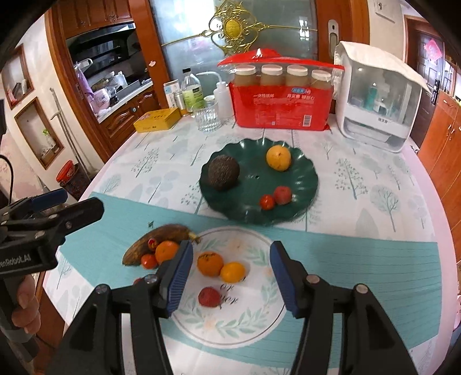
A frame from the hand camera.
### If you measured both the dark brown fruit located at (x=224, y=168) and the dark green scalloped plate located at (x=239, y=202), which would turn out narrower?
dark brown fruit

### Is the orange fruit located at (x=210, y=263) broader than 5.9cm?
No.

### In the image, is the dark green scalloped plate located at (x=239, y=202) up or down from the orange fruit located at (x=210, y=263)?
up

### Quick one: in the image, is the dark brown fruit located at (x=224, y=168) down or up from the orange fruit located at (x=210, y=263)?
up

### How should the red tomato located at (x=266, y=202) be displaced, using the camera's left/right, up/down and forward/back directions, so that it sits where the orange fruit located at (x=210, y=263) is? In cm, please.
9.2 to the left, 8.8 down, 5.9 back

